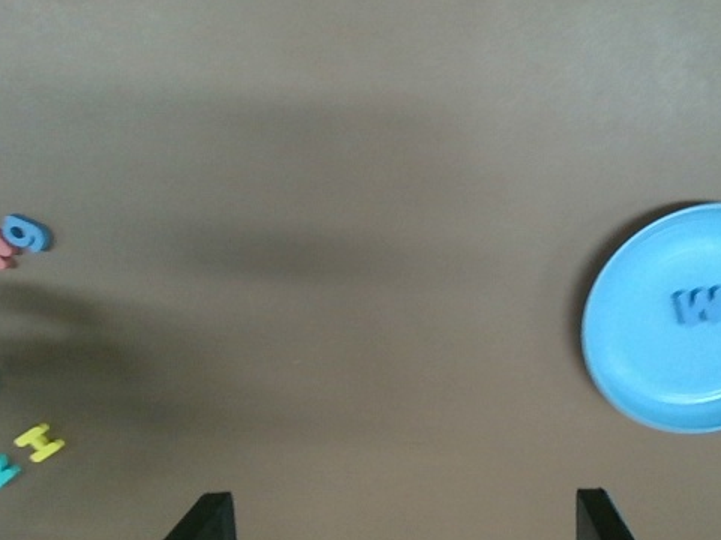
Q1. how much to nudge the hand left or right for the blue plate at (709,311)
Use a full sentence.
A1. Laterally, the blue plate at (709,311) lies away from the gripper tips by 23.0 centimeters right.

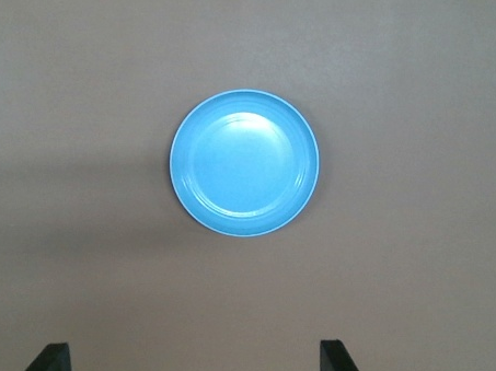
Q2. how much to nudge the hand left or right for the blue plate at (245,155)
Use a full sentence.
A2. Laterally, the blue plate at (245,155) lies away from the gripper tips by 4.3 centimeters right.

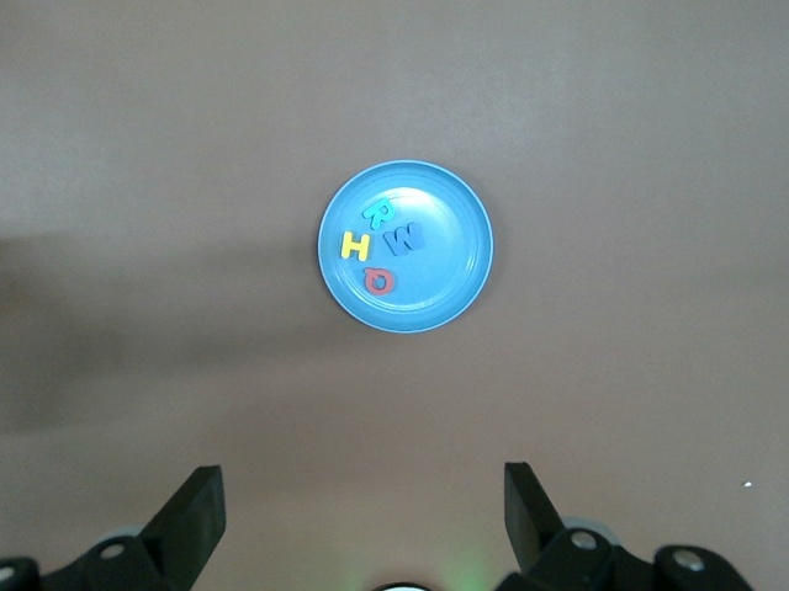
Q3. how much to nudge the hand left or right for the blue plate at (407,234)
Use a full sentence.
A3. Laterally, the blue plate at (407,234) lies away from the gripper tips by 2.6 centimeters right.

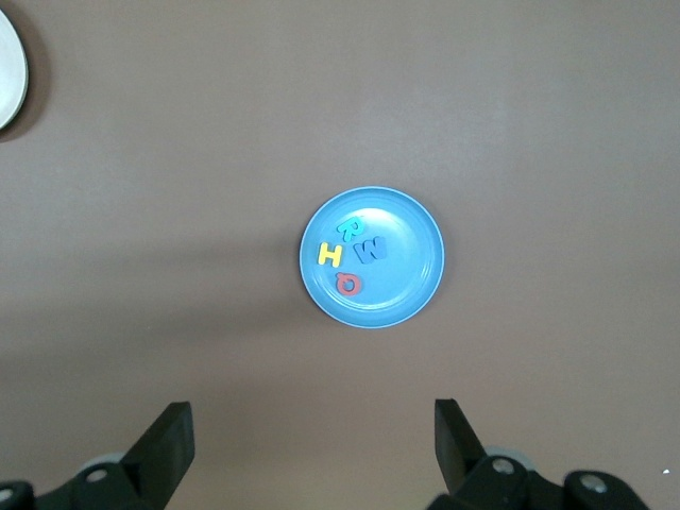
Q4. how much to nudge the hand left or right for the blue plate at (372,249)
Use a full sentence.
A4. Laterally, the blue plate at (372,249) lies away from the gripper tips by 5.7 centimeters right.

